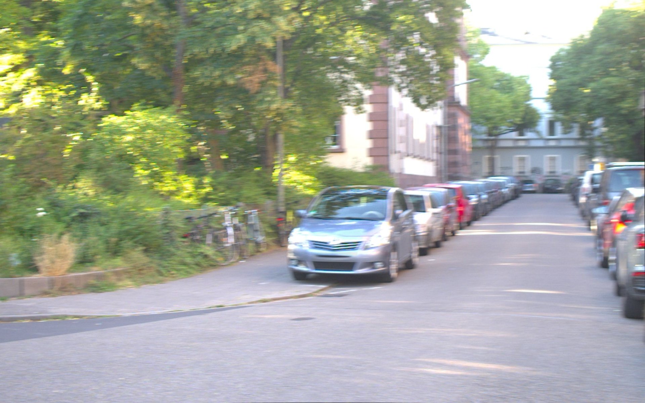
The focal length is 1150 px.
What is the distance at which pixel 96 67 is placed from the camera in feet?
84.2

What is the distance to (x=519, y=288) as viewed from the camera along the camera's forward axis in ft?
60.6

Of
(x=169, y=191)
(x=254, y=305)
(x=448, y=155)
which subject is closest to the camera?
(x=254, y=305)

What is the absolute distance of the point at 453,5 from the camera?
28.1 meters

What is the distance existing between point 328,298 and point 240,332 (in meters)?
5.08

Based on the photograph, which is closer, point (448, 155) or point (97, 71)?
point (97, 71)

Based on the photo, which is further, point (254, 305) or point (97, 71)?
point (97, 71)

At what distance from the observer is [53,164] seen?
22.7m

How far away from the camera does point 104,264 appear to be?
18.3 metres

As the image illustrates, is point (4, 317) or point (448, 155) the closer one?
point (4, 317)

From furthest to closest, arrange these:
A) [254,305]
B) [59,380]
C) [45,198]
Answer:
[45,198] → [254,305] → [59,380]

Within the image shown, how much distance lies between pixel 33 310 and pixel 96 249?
9.23 feet

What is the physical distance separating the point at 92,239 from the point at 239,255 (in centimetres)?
419

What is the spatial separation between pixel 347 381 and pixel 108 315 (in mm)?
6436

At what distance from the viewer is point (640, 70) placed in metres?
75.5

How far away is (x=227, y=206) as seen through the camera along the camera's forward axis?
2471 cm

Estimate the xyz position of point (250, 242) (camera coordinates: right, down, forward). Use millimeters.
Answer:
(-1465, 950, 24103)

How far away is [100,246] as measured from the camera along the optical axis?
17.8 metres

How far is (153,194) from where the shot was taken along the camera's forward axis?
22.8m

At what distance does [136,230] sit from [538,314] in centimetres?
736

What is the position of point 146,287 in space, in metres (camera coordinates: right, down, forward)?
(-2.71, 1.41, 18.02)

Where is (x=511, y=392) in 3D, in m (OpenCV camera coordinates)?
(1.51, 1.53, 9.10)

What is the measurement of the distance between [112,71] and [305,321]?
12.8 m
